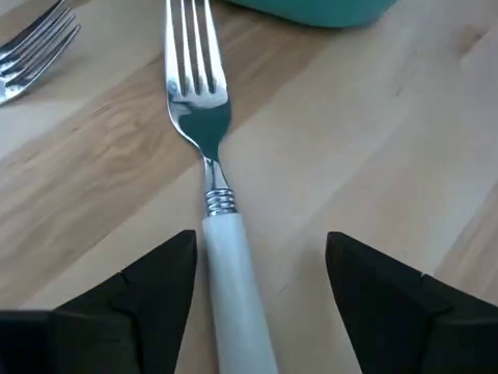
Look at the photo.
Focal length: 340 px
Operator: Left or right: where is the white-handled fork seen at [199, 102] relative to the jaws?
Robot: Left.
Operator: How far ahead of your fingertips is the white-handled fork seen at [199, 102], counting only the way the gripper faces (mm)?
Robot: ~34 mm.
Operator: To point the jaws dead-on at the smooth white handle seen at [245, 352], how much should they move horizontally and vertically in the gripper frame (mm)?
Robot: Left by 6 mm / down by 20 mm.
Operator: How much up or down, in end-effector terms, separates the jaws' aim from the white-handled fork seen at [199, 102] (mm)?
Robot: Up by 42 mm.
